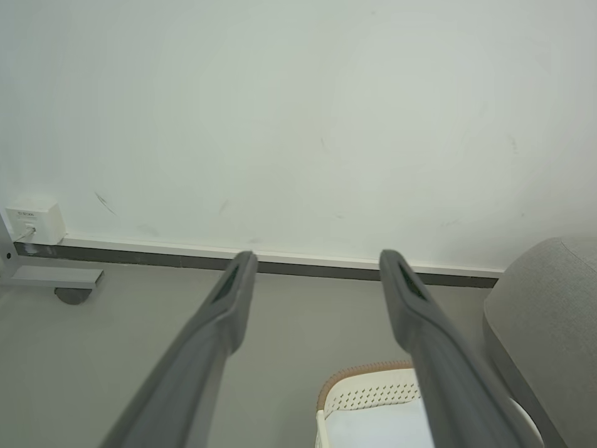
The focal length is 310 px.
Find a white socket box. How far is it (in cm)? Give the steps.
Position in the image: (35, 223)
Opposite edges: (29, 198), (44, 243)
Apparent size = sqrt((44 - 29)**2 + (243 - 198)**2) = 47 px
Actual size ~ 10.5 cm
Depth = focal length * actual size / apparent size = 310 * 10.5 / 47 = 69.3 cm
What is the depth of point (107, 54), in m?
0.543
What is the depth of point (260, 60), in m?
0.569
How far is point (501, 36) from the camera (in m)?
0.574
